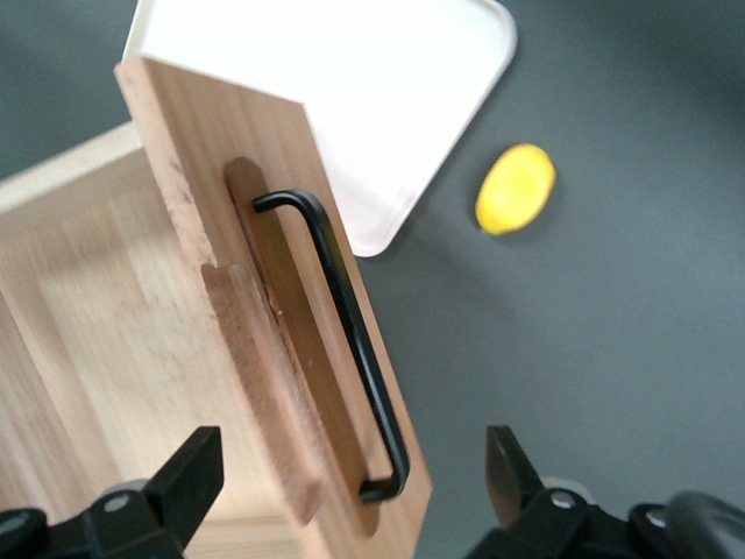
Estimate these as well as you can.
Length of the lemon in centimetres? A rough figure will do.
9 centimeters

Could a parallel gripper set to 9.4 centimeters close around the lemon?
Yep

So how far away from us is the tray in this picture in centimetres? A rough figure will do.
45 centimeters

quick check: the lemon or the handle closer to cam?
The handle

